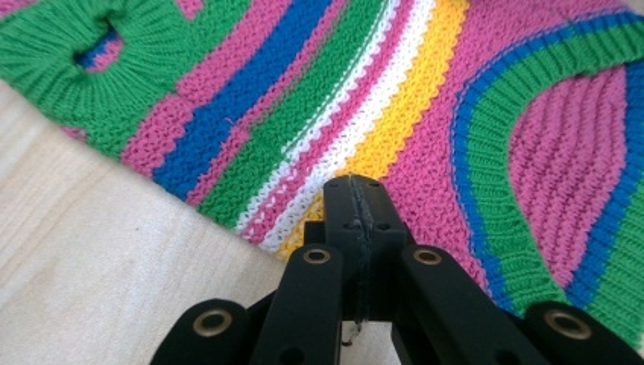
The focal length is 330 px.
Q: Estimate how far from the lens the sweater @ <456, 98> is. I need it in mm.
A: Looks like 126 millimeters.
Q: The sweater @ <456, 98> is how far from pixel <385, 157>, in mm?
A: Around 38 millimeters.
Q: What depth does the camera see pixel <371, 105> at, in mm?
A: 124 millimeters or so.
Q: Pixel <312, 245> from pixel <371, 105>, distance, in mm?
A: 69 millimeters or so.
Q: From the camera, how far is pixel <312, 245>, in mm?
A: That's 74 millimeters.
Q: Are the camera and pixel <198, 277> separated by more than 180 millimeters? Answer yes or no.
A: No
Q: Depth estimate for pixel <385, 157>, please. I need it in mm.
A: About 117 millimeters from the camera.
